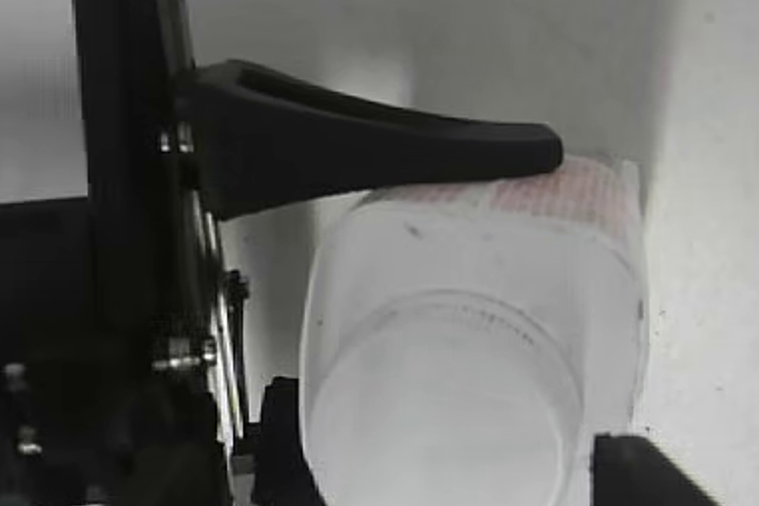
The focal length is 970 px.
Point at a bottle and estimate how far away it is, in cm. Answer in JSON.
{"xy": [475, 333], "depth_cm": 13.1}
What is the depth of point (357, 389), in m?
0.133
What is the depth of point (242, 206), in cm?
17.5
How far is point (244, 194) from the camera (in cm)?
17.5
